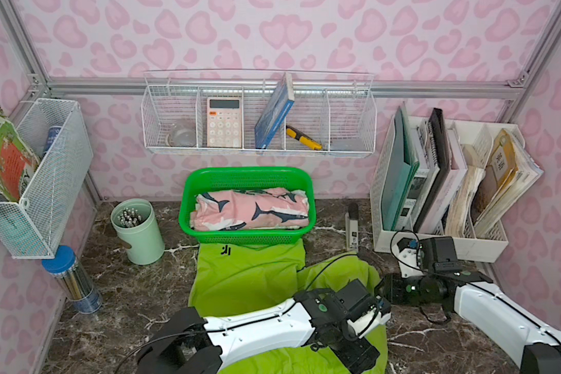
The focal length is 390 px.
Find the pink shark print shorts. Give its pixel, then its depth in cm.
(270, 208), 100.6 cm
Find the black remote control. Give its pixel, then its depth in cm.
(352, 243), 107.9 cm
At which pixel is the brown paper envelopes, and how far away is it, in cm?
(513, 172), 92.3 cm
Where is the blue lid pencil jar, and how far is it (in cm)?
(72, 281), 87.9 cm
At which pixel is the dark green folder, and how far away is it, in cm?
(403, 171), 87.9 cm
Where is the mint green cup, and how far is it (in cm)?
(136, 222), 95.1 cm
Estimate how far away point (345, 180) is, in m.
1.235
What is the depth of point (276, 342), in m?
0.572
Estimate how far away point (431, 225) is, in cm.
105.1
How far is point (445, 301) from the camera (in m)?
0.664
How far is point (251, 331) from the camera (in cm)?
53.3
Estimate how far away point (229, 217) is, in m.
1.023
